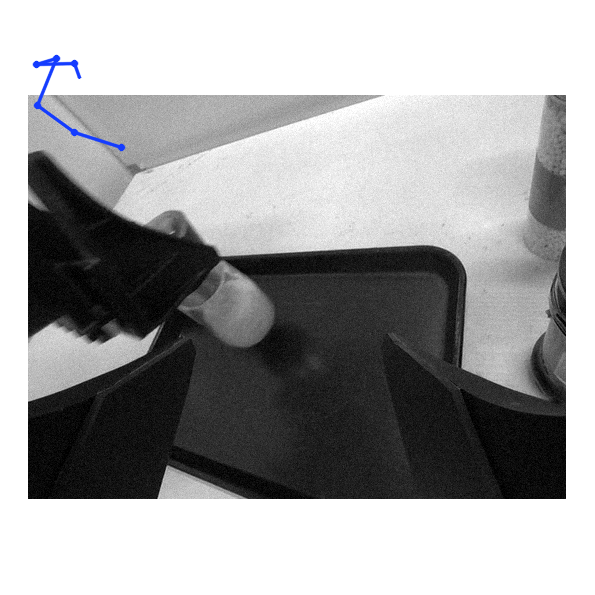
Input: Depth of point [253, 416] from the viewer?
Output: 319 mm, roughly.
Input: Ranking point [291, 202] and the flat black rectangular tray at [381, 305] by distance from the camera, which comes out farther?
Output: I'd go with point [291, 202].
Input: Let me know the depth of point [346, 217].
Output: That's 401 mm.
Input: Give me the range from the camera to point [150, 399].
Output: It's roughly 106 mm from the lens.
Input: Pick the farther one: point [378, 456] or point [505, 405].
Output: I'd go with point [378, 456].
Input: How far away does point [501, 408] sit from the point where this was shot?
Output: Maybe 65 mm.
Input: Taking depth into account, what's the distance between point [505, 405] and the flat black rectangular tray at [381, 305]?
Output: I get 253 mm.
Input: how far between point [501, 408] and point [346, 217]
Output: approx 358 mm
